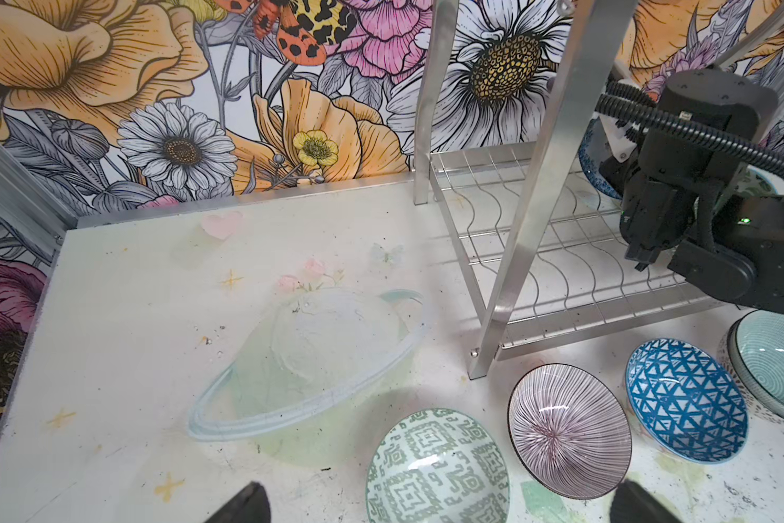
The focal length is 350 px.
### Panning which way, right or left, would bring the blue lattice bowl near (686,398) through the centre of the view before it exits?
right

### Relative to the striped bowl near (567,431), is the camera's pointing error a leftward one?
yes

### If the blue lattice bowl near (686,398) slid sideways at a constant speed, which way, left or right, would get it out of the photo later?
left

